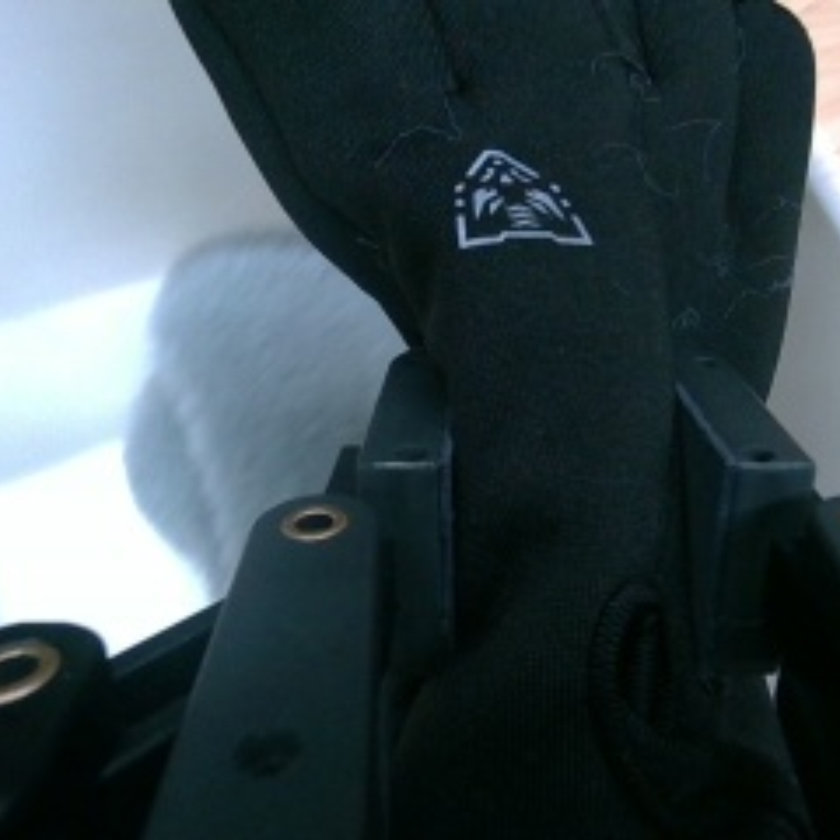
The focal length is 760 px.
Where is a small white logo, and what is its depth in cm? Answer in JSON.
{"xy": [519, 197], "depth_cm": 9.7}
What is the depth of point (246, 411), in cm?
26.1
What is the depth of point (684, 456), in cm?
9.3
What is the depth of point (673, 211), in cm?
11.3
